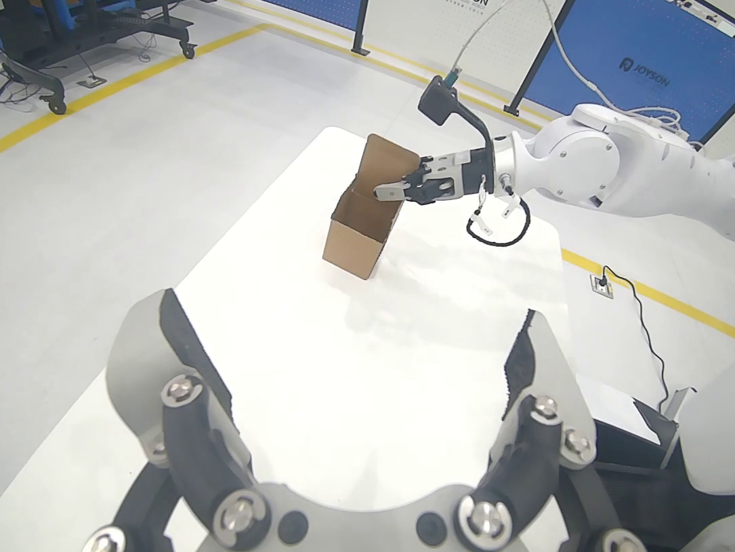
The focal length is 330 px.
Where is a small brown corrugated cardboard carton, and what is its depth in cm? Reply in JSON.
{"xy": [362, 210], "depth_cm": 49.7}
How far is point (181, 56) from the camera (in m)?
2.038
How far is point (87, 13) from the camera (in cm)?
170.9
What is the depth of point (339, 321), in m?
0.456
